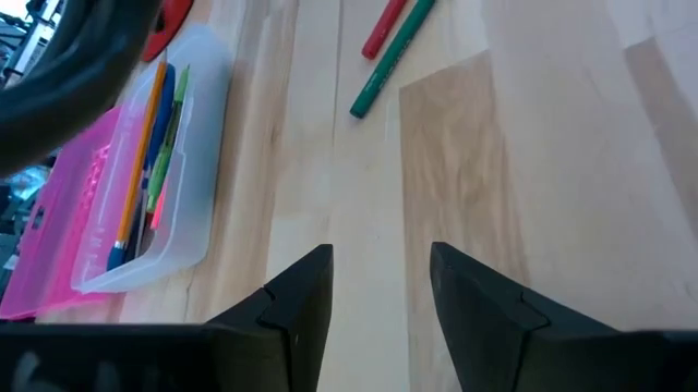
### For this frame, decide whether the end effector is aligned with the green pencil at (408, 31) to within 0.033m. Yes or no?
No.

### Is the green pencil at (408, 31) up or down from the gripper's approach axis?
up

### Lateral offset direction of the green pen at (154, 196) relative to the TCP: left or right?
left

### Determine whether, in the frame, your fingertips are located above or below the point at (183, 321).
Above.

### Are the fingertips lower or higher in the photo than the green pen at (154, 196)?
Lower.

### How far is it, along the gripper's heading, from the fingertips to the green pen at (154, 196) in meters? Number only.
0.172

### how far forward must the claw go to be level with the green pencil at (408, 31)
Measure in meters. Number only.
0.113

